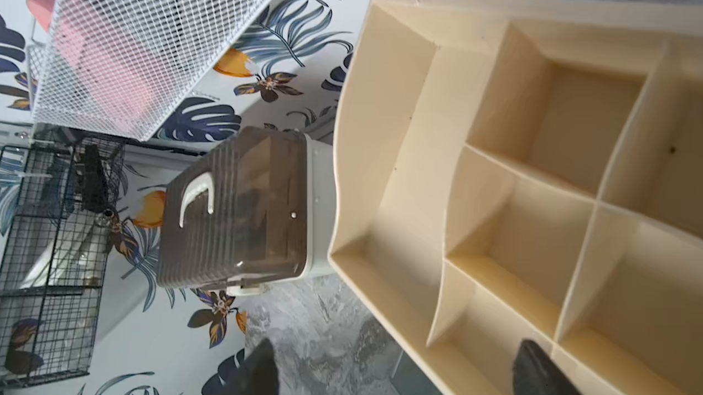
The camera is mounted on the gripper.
What's the fingertip-to-target distance if the target is the beige organiser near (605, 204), in centimetres? Leave out the unit. 7
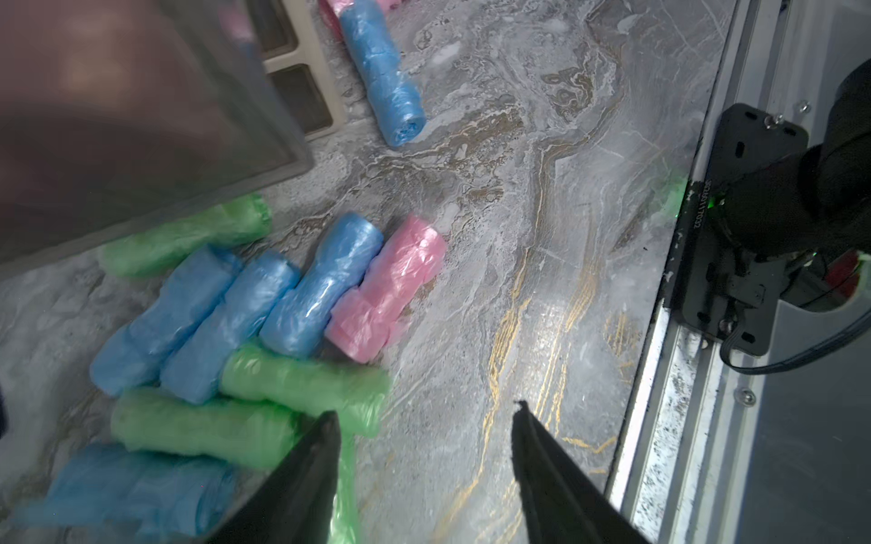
What's the fingertip-to-target distance if the target is the green roll near (315, 388), in centimetres? Leave out the unit. 13
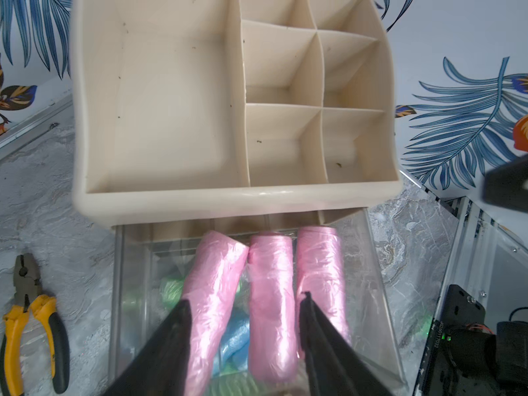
What's the fingertip-to-target distance if the target is the beige organizer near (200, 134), in centimetres? Leave out the unit. 11
